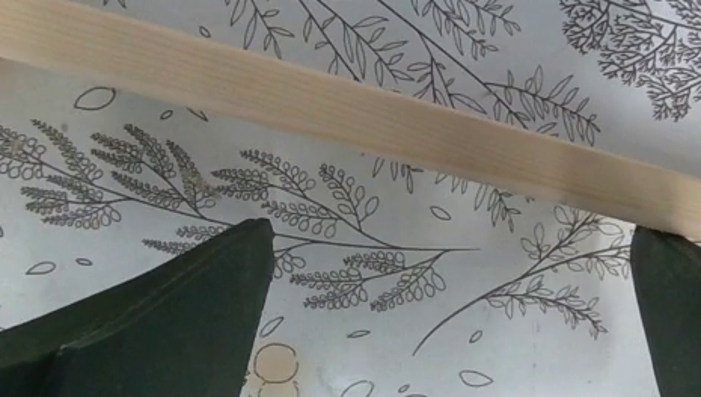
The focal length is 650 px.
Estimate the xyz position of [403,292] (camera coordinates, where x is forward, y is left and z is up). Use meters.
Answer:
(0.164, -0.014, -0.023)

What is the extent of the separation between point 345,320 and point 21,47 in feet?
0.30

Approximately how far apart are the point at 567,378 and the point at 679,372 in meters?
0.06

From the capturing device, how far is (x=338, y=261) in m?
0.16

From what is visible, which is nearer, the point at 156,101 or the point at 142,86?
the point at 142,86

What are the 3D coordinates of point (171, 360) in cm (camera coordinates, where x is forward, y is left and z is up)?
(10.6, 2.6, -2.4)

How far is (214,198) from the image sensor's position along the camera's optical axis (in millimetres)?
159

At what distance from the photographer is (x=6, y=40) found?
0.373 feet

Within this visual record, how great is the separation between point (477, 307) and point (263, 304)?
53 millimetres

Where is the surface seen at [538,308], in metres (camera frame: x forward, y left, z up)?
(0.166, -0.049, -0.029)

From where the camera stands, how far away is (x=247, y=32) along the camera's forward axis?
0.15m

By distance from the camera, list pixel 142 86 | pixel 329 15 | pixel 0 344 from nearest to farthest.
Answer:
pixel 0 344
pixel 142 86
pixel 329 15

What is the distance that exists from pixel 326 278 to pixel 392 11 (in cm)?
6.7

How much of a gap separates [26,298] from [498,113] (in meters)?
0.12

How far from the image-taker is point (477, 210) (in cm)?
16.1

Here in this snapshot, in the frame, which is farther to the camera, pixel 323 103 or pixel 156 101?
pixel 156 101

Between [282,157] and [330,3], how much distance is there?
0.04 metres

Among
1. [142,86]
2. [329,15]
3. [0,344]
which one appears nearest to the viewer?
[0,344]

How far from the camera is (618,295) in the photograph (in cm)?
16.6

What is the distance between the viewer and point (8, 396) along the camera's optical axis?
0.233 feet

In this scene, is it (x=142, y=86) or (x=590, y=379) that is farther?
(x=590, y=379)

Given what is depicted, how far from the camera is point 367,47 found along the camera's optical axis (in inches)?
6.10

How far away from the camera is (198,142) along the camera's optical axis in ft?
0.52
